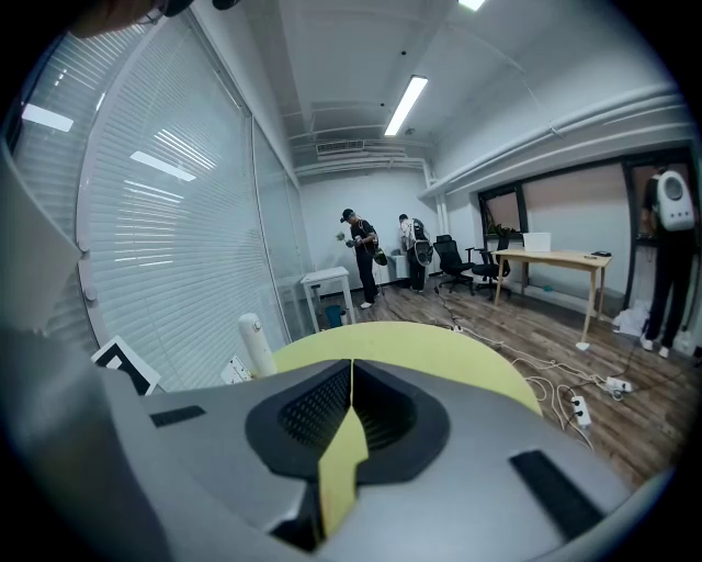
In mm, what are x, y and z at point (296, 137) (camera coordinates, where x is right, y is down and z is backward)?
(-948, -2355, -2220)

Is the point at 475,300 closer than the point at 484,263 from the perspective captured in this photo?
Yes

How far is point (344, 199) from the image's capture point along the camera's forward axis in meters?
3.21

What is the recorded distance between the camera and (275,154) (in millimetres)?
1595

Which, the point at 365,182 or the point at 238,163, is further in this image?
the point at 365,182

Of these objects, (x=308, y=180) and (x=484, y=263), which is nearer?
(x=484, y=263)

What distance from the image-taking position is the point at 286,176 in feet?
7.00

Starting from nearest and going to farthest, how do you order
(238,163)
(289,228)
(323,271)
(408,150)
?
1. (238,163)
2. (289,228)
3. (323,271)
4. (408,150)

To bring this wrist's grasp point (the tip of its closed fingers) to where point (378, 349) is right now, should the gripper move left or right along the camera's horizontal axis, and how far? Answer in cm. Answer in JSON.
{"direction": "right", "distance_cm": 9.4}

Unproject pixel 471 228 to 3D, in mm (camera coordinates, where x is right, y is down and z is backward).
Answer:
(2184, -891, -2607)

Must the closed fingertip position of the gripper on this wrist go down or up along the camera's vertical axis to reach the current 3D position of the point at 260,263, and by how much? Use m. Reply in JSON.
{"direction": "up", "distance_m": 0.140}

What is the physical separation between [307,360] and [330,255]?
293.0 centimetres

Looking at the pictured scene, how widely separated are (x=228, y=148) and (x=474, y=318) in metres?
2.66

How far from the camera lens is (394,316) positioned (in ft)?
7.16

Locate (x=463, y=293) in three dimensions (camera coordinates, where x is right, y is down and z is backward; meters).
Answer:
(1.827, 0.274, -2.426)

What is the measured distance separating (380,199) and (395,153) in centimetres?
100.9

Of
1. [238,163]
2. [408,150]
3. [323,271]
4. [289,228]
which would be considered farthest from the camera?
[408,150]

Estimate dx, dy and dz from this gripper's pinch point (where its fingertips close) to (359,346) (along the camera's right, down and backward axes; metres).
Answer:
(0.030, 0.191, -0.448)

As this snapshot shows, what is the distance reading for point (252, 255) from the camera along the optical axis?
920 mm

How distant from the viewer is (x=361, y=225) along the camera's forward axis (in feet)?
7.92

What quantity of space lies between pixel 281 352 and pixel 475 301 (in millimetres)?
2534

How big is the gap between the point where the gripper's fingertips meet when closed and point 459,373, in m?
0.41

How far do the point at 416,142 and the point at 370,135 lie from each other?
954 mm

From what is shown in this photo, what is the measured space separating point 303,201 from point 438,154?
296.4 centimetres

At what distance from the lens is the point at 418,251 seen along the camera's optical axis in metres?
2.69

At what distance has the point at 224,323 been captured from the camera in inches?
21.95

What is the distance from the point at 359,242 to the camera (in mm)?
2332
